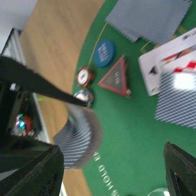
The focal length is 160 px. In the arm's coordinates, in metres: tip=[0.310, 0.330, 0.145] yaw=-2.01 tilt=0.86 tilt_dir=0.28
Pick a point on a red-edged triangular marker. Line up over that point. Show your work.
Red-edged triangular marker: at (114, 78)
Going straight down, the gripper lands at: (178, 137)
Error right in the image ≈ -0.087 m
Error up in the image ≈ 0.088 m
Image right, in the arm's axes = (cos(yaw), sin(yaw)) = (cos(-2.01), sin(-2.01)) = (-0.425, -0.905)
Image up, in the arm's axes = (-sin(yaw), cos(yaw)) = (0.905, -0.425)
Move = error right × image right + error up × image up = -0.087 × (-0.425, -0.905) + 0.088 × (0.905, -0.425) = (0.117, 0.041) m
Target = tip + move = (0.310, 0.330) + (0.117, 0.041) = (0.427, 0.371) m
Length of the move = √(0.117² + 0.041²) = 0.124 m
Lined up to begin with (within 0.02 m)? 0.124 ≥ 0.02, so no
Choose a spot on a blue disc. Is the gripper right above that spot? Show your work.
Blue disc: at (105, 52)
Going straight down, the gripper lands at: (178, 137)
Error right in the image ≈ -0.111 m
Error up in the image ≈ 0.139 m
Image right, in the arm's axes = (cos(yaw), sin(yaw)) = (cos(-2.01), sin(-2.01)) = (-0.425, -0.905)
Image up, in the arm's axes = (-sin(yaw), cos(yaw)) = (0.905, -0.425)
Move = error right × image right + error up × image up = -0.111 × (-0.425, -0.905) + 0.139 × (0.905, -0.425) = (0.173, 0.041) m
Target = tip + move = (0.310, 0.330) + (0.173, 0.041) = (0.483, 0.371) m
Length of the move = √(0.173² + 0.041²) = 0.178 m
Lined up (within 0.02 m)? 0.178 ≥ 0.02, so no
